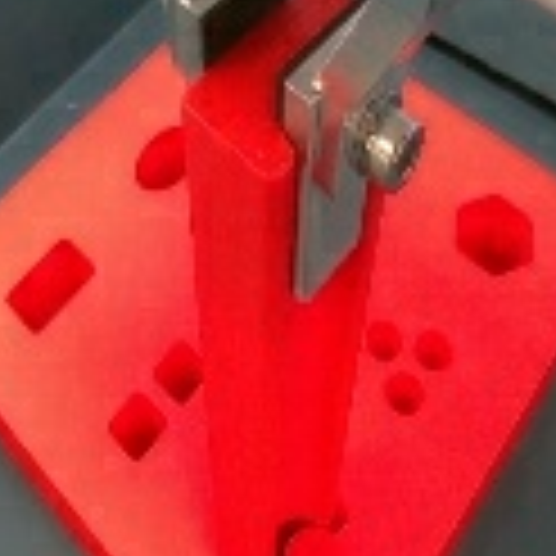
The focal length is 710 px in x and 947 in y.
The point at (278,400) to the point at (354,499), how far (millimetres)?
106
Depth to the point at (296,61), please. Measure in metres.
0.134
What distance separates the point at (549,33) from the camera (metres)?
0.423
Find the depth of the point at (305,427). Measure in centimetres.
18.5
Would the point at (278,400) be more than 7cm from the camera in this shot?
Yes
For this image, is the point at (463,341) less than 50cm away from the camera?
Yes
